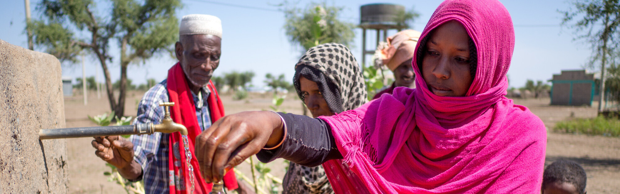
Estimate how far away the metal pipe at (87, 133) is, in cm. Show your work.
Endpoints: (38, 134), (134, 129)
Actual size ≈ 29.4 cm
Apparent size = sqrt((134 - 38)^2 + (134 - 129)^2) = 96 px
Focal length ≈ 360 px
Depth = focal length * actual size / apparent size = 360 * 29.4 / 96 = 110.2 cm
